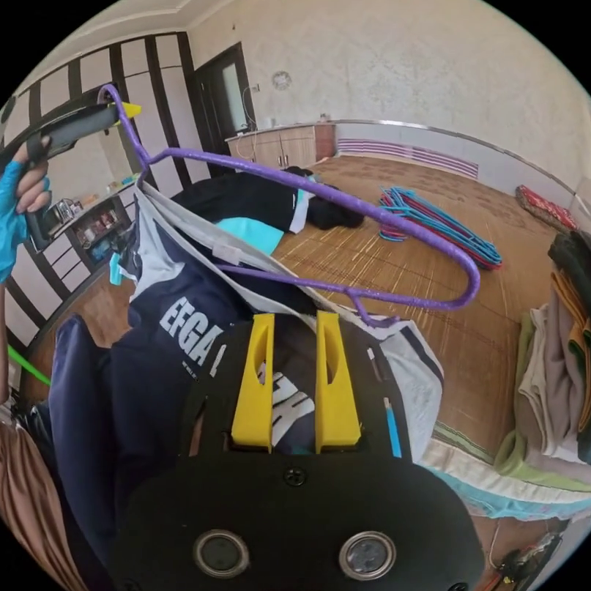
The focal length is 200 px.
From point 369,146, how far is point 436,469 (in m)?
2.680

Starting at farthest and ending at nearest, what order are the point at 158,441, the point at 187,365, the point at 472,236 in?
the point at 472,236, the point at 187,365, the point at 158,441

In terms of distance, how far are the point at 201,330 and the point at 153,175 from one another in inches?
145.54

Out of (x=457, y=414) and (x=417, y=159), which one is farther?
(x=417, y=159)

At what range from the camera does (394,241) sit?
582mm

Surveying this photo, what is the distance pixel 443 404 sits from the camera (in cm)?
24.1

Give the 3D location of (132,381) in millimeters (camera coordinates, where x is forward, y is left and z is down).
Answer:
(279, 296, 147)

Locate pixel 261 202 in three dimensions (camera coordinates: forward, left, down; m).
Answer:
(0.631, 0.109, -0.305)

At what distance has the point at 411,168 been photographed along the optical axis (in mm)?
1549

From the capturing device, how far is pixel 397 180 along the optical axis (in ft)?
3.877

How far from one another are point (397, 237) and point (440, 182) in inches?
48.97

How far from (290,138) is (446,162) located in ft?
5.515

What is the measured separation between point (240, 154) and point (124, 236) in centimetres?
236.3

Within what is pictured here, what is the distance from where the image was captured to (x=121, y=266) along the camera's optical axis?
2.231 ft

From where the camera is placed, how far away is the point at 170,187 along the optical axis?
2.889 m

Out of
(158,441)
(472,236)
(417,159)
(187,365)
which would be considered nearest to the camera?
(158,441)

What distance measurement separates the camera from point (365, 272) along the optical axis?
47.9 cm

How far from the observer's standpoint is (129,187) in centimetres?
234.9

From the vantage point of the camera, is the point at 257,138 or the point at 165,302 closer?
the point at 165,302

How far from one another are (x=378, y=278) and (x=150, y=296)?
1.706ft

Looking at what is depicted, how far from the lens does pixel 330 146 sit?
207.7 cm

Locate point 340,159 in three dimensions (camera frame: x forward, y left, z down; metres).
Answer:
(1.909, -0.470, -1.463)

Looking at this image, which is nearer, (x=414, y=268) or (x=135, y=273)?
(x=414, y=268)
